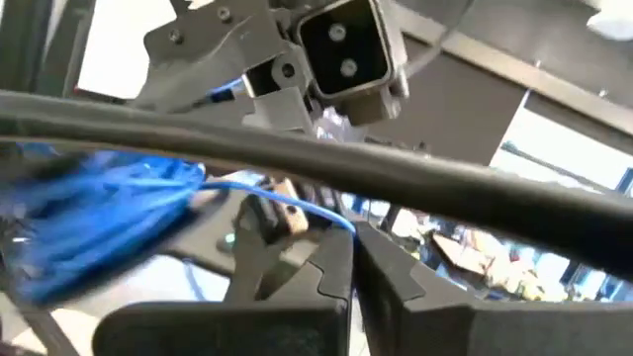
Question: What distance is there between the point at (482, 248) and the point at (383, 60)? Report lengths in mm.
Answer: Approx. 2319 mm

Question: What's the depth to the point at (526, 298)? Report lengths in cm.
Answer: Approx. 190 cm

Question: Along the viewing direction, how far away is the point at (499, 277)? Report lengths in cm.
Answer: Approx. 196 cm

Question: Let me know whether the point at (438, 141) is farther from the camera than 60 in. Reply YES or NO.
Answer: YES

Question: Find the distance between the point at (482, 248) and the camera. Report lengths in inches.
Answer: Approx. 85 in

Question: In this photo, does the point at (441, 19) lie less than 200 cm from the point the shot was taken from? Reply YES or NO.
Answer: NO

